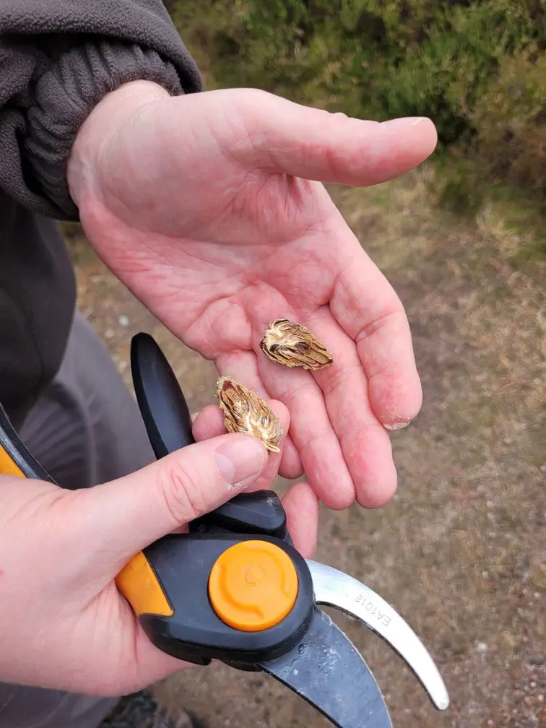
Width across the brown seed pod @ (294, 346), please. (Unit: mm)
15

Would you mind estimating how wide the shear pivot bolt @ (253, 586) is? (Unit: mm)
26

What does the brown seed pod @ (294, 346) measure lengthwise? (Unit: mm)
26

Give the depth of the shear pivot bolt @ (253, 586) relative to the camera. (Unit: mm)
284

